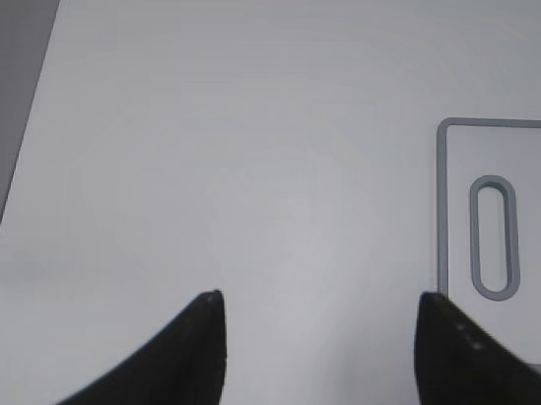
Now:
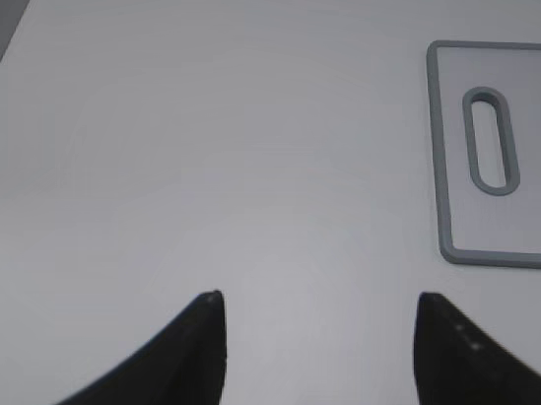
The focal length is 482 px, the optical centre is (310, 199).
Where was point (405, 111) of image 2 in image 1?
[412, 200]
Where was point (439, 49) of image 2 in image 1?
[450, 127]
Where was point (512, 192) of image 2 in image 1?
[511, 297]
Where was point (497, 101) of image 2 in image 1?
[505, 191]
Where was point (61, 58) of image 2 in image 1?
[79, 137]
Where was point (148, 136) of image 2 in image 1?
[165, 226]
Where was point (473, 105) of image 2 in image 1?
[480, 193]
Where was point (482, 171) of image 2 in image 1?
[483, 272]
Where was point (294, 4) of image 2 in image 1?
[303, 69]
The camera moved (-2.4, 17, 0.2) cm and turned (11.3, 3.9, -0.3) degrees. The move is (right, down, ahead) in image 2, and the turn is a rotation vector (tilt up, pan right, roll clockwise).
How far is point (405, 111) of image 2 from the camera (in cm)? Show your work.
Match in image 1: (412, 200)
Lens distortion: small
With the camera's turn undone = (412, 200) rotated by (-11.3, -3.9, 0.3) degrees = (379, 296)
Parallax in y = 296 - 111 = 185 px
Pixels from centre = 296 - 199 = 97 px
Depth = (focal length * move down - pixels from centre * move ahead) / parallax = (482 * 17 - 97 * 0.2) / 185 = (8194 - 19.4) / 185 = 8174.6 / 185 = 44.2 cm
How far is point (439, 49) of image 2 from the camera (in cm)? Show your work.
Match in image 1: (450, 127)
Lens distortion: small
With the camera's turn undone = (450, 127) rotated by (-11.3, -3.9, 0.3) degrees = (414, 224)
Parallax in y = 224 - 49 = 175 px
Pixels from centre = 224 - 199 = 25 px
Depth = (focal length * move down - pixels from centre * move ahead) / parallax = (482 * 17 - 25 * 0.2) / 175 = (8194 - 5) / 175 = 8189 / 175 = 46.8 cm
